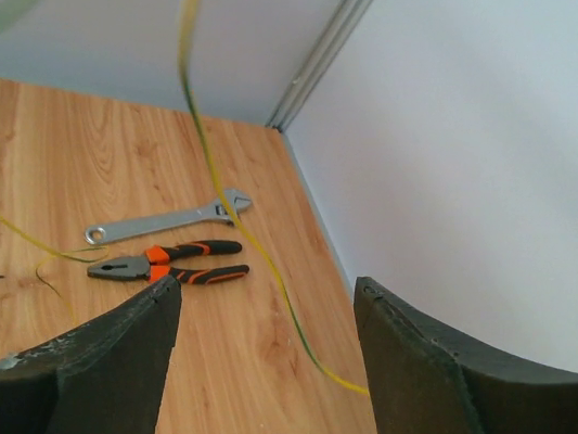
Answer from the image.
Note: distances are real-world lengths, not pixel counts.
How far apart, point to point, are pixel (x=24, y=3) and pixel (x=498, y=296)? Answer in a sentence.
The estimated distance from pixel (x=498, y=296) to pixel (x=24, y=3) is 70.2 centimetres.
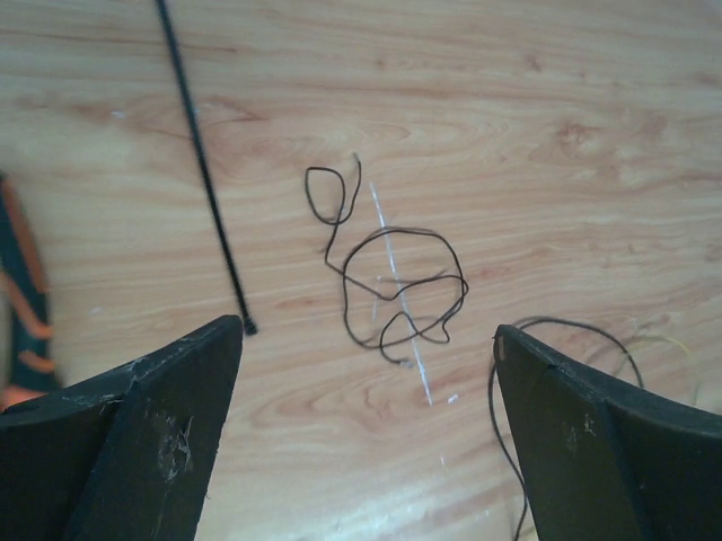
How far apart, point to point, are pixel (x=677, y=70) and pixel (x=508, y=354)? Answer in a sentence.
The estimated distance from pixel (x=508, y=354) to pixel (x=677, y=70) is 49.1 centimetres.
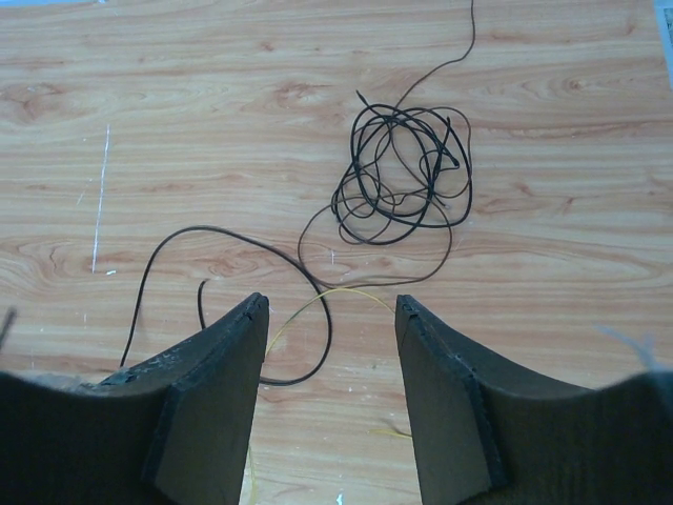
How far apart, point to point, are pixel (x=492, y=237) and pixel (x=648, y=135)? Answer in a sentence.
The estimated distance from pixel (x=648, y=135) to pixel (x=492, y=237) is 17.4 centimetres.
